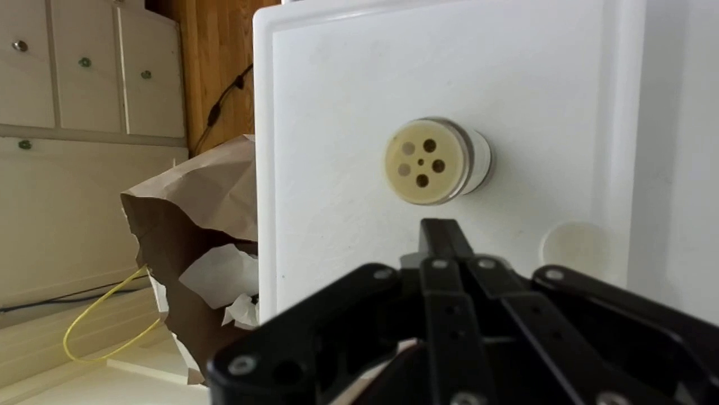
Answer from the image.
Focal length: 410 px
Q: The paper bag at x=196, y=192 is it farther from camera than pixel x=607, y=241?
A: Yes.
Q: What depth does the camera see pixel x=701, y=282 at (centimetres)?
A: Approximately 27 centimetres.
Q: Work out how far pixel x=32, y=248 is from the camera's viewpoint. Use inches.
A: Somewhere near 49 inches.
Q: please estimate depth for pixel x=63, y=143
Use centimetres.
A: Approximately 132 centimetres.
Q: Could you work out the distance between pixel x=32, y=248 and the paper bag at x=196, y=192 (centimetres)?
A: ~105 centimetres
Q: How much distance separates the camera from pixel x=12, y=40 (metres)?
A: Looks like 1.20 metres.
